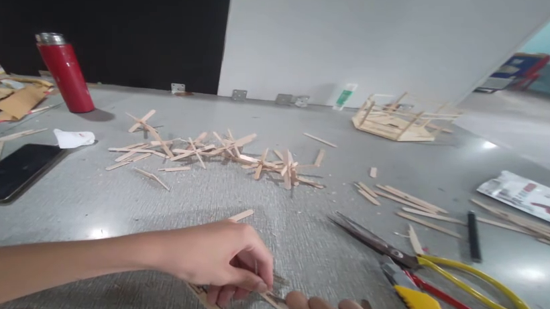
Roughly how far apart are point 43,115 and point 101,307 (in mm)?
569

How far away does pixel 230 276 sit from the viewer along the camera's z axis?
0.185 metres

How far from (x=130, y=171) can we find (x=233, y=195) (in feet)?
0.612

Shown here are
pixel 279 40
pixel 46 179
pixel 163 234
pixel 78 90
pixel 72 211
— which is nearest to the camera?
pixel 163 234

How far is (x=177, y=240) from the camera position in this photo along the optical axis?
0.547 feet

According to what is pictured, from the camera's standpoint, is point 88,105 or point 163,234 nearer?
point 163,234

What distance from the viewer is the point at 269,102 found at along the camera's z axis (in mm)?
808

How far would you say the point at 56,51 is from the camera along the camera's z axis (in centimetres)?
35.5

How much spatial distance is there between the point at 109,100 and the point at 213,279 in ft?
2.230

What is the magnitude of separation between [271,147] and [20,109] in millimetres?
616

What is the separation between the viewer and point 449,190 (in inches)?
20.15

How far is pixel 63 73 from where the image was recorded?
38.1 cm

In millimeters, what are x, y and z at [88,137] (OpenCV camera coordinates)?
(-367, -49, 354)

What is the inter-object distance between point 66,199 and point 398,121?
0.873 m

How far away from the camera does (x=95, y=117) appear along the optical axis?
0.453 metres

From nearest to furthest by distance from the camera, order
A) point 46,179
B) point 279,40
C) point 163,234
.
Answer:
point 163,234
point 46,179
point 279,40

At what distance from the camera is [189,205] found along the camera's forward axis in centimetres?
29.5

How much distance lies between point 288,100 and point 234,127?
329mm

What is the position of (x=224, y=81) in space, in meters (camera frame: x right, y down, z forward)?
(-0.170, -0.329, 0.739)

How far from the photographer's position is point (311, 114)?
0.766 metres

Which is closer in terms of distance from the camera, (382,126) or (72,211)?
(72,211)

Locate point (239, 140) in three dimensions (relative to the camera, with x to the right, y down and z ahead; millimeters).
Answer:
(-73, -38, 438)
